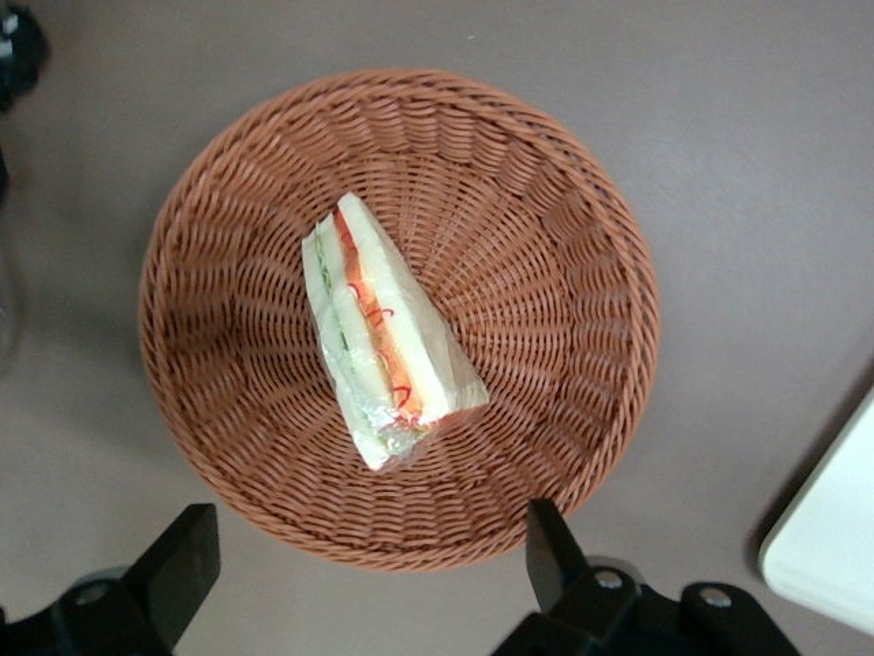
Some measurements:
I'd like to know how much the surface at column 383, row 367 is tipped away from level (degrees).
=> 43
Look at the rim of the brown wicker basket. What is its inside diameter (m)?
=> 0.273
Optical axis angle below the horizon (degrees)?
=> 76
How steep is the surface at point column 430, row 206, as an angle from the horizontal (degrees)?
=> 4
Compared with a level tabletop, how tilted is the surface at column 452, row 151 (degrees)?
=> 60
